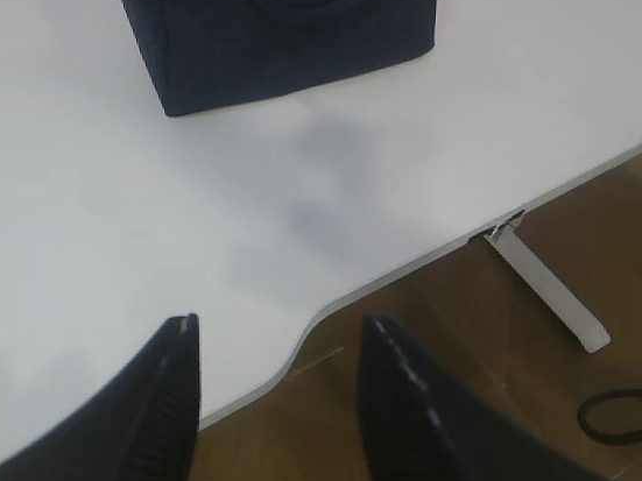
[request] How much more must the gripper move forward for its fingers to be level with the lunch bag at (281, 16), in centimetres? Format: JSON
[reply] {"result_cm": 33.6}
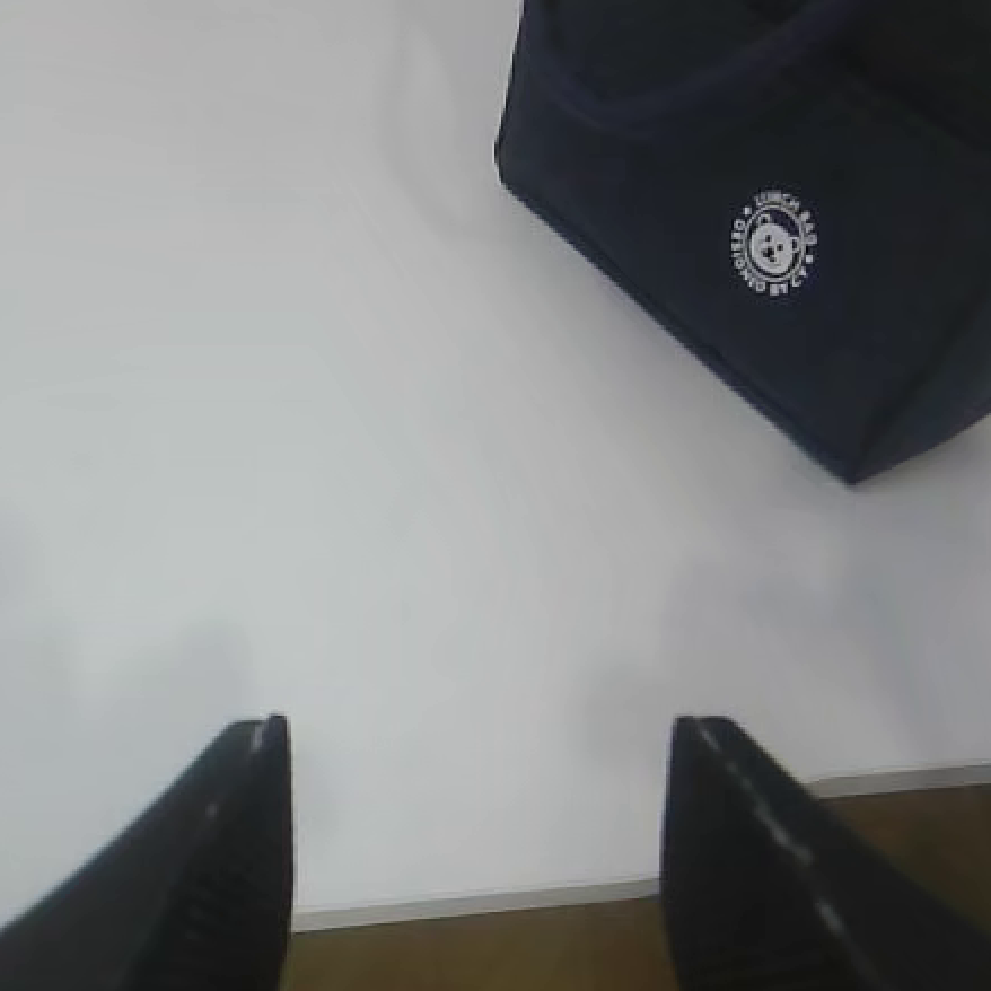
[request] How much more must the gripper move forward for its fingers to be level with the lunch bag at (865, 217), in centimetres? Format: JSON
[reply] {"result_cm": 21.7}
